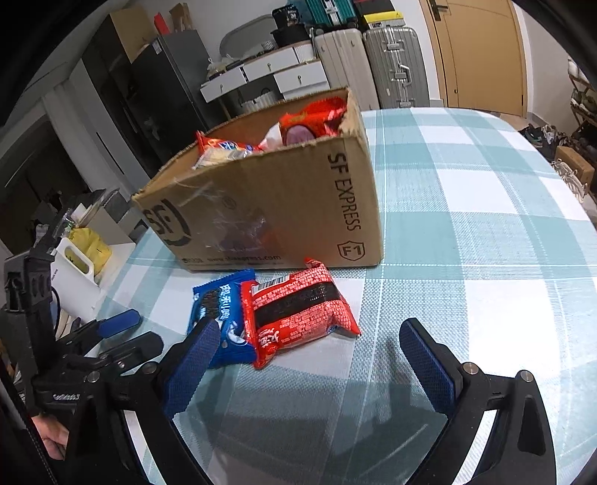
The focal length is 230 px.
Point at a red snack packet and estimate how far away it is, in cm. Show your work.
Position in the image: (291, 310)
Edge pixels: (282, 277), (305, 342)
Size in the image = √((305 − 282)² + (342 − 277)²) = 69 px
Physical size ≈ 4.4 cm
Distance = focal length × physical size ÷ size in the image = 230 × 4.4 ÷ 69 = 14.7 cm
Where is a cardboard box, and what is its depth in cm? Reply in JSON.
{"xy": [284, 206], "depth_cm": 13.1}
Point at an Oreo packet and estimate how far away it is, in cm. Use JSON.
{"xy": [216, 299], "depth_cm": 15.6}
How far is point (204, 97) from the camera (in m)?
1.41
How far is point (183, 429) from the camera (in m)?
0.12
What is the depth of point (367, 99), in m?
1.26
